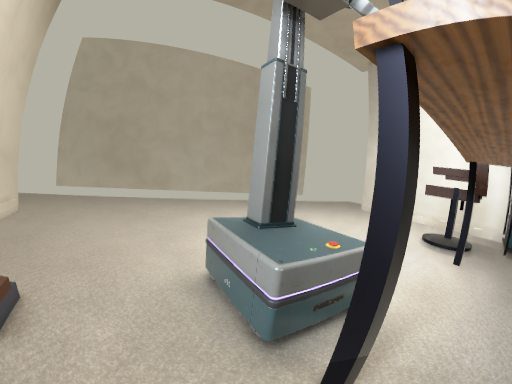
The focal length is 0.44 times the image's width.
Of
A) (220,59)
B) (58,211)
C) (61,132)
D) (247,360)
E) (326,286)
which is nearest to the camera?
(247,360)

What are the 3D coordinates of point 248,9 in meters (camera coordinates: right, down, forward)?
(-0.103, -2.505, 2.375)

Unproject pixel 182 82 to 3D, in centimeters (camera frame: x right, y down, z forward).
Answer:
(-134.1, -199.8, 362.0)

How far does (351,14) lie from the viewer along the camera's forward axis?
213.5cm

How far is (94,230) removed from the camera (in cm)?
121.4

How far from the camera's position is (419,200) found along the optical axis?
2.676 meters

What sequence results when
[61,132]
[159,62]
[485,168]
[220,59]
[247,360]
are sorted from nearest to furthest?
1. [247,360]
2. [485,168]
3. [61,132]
4. [159,62]
5. [220,59]

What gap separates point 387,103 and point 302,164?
5028 millimetres

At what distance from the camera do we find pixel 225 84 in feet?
13.227

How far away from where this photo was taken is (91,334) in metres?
0.411

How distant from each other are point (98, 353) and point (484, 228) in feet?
11.742

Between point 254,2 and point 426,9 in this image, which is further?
point 254,2

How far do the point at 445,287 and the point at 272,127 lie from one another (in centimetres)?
116.4

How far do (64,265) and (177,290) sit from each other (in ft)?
1.826

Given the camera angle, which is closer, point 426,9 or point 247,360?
point 426,9

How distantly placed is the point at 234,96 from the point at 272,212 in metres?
3.894

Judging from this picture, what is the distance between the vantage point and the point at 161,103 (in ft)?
11.492

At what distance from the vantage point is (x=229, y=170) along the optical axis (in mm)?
4329

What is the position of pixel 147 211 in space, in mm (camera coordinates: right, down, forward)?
(-1041, 187, 1981)

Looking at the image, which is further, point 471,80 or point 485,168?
point 485,168

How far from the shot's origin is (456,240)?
56.59 inches

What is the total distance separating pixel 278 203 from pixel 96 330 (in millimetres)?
757

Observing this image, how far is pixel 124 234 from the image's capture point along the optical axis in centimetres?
125.9
